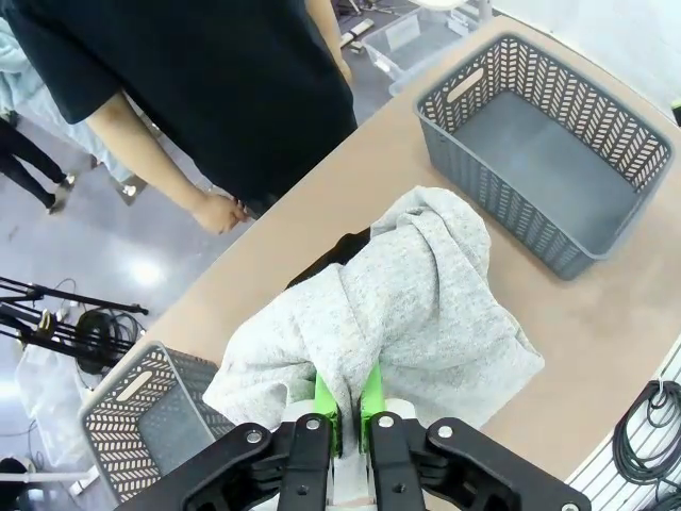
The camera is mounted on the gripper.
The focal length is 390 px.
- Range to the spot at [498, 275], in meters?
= 0.485
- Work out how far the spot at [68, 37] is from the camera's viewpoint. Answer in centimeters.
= 35.6
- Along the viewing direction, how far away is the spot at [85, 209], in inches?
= 85.2
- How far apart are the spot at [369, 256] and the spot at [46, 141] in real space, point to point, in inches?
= 155.4
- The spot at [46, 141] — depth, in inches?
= 107.9
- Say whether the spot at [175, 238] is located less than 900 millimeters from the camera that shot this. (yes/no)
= No
